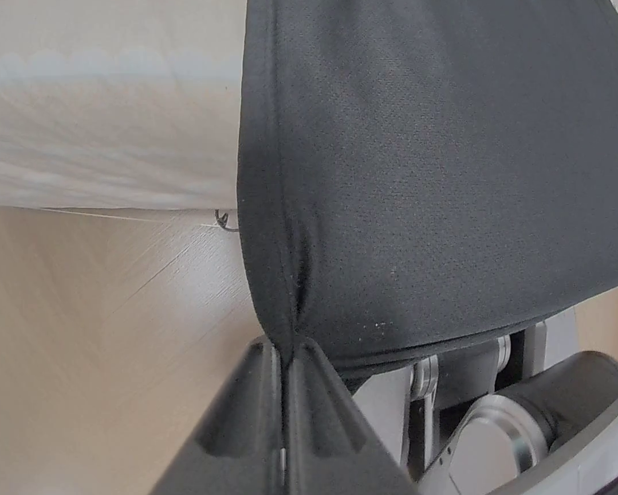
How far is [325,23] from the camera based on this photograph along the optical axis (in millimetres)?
135

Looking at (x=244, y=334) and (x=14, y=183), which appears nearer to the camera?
(x=14, y=183)

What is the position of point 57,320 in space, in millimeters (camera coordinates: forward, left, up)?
(461, 474, -163)

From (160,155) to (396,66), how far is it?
0.163 m

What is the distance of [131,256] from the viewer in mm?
499

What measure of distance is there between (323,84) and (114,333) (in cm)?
56.9

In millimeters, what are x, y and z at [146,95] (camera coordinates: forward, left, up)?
(131, 87, 79)

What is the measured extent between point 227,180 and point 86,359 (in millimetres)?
516

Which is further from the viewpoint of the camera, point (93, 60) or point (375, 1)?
point (375, 1)

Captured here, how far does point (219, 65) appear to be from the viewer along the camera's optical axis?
13.1cm

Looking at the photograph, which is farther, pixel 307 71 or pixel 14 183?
pixel 14 183

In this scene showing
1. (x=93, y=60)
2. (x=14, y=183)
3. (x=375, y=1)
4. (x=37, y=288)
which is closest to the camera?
(x=93, y=60)

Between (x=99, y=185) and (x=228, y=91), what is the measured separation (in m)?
0.182

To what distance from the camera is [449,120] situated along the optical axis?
0.159 meters

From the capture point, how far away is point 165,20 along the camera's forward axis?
0.117 m

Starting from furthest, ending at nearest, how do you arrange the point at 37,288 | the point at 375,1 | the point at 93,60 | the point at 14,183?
1. the point at 37,288
2. the point at 14,183
3. the point at 375,1
4. the point at 93,60

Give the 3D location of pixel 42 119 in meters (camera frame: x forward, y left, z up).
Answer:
(0.130, 0.165, 0.072)

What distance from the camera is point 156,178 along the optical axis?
21.5 cm

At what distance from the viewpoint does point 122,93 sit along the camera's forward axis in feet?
0.418

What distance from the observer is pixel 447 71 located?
160mm

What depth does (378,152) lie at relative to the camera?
0.480 feet

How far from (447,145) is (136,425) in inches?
26.74

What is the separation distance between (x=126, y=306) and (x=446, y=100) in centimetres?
57.6
